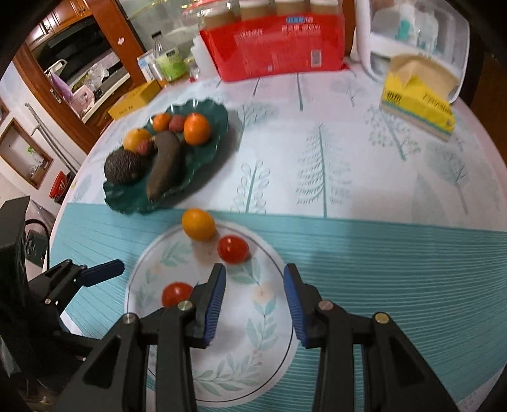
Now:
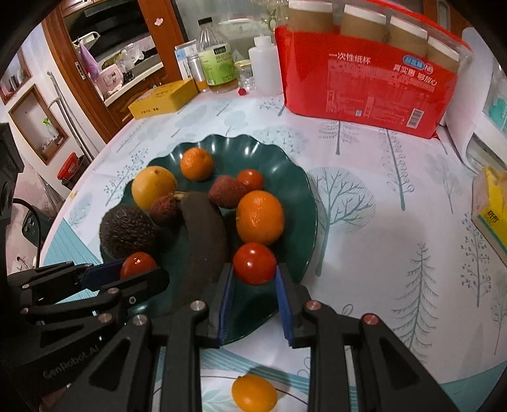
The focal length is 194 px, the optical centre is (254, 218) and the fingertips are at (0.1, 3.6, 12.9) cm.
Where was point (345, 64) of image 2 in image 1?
[246, 39]
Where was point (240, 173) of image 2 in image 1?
[188, 115]
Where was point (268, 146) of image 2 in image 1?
[205, 101]
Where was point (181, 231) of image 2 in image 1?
[155, 159]
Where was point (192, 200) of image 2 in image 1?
[160, 135]
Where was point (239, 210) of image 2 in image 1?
[184, 129]
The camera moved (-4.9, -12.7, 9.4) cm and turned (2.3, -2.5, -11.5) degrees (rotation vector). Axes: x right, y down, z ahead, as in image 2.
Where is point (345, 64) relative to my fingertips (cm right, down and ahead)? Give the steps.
Same point in image 1: (246, 39)
Lens distortion: too large to triangulate
Depth ≈ 16.3 cm
Right of the camera ≈ 11.2 cm
Down from the camera ≈ -19.0 cm
From the fingertips = (right, down, depth) − fingertips = (11.2, -19.0, 16.3) − (0.1, 3.6, 12.9) = (11.1, -22.6, 3.4) cm
If I closed now, would that point be between the fingertips? no
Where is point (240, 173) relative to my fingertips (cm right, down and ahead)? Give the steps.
Same point in image 1: (188, 115)
Lens distortion: too large to triangulate
Depth ≈ 18.9 cm
Right of the camera = (x − centre x) × depth ÷ focal length = (240 − 254) × 18.9 ÷ 194 = -1.4 cm
Down from the camera = (y − centre y) × depth ÷ focal length = (173 − 218) × 18.9 ÷ 194 = -4.4 cm
From the fingertips = (right, down, depth) − fingertips = (-1.4, -4.4, 18.9) − (0.1, 3.6, 12.9) = (-1.5, -8.0, 6.0) cm
If I closed now, would that point be between the fingertips? no
